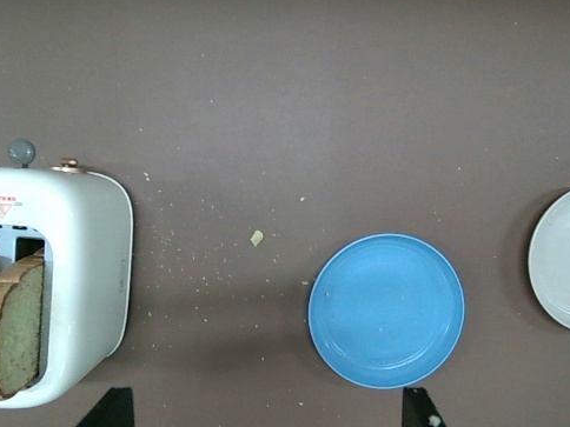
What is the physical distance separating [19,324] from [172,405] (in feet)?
0.879

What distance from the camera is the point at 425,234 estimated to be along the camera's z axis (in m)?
0.586

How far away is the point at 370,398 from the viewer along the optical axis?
59.3cm

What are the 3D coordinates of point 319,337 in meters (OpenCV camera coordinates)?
(0.044, 0.156, 0.571)

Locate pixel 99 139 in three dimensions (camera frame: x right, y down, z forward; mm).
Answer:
(-227, -91, 567)

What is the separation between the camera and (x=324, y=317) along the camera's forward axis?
1.893 ft

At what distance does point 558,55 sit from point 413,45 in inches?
7.53

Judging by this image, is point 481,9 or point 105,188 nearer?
point 105,188

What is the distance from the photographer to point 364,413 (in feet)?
1.948

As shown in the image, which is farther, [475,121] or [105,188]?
[475,121]

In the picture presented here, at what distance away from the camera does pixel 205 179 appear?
0.573 meters

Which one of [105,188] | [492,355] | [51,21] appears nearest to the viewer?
[105,188]

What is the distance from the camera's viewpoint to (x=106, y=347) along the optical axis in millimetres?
517

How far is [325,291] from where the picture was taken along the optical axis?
1.888 ft

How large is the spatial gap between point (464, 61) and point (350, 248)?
0.279 metres

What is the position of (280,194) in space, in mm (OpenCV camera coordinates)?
(-5, -23, 577)

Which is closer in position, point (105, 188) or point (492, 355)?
point (105, 188)

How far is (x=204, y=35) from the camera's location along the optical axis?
0.565 metres

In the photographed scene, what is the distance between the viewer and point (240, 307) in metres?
0.583

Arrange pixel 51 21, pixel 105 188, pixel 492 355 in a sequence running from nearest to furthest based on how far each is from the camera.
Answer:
1. pixel 105 188
2. pixel 51 21
3. pixel 492 355

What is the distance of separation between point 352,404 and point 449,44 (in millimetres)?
482

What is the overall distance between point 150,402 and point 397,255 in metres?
0.370

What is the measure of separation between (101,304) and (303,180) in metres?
0.273
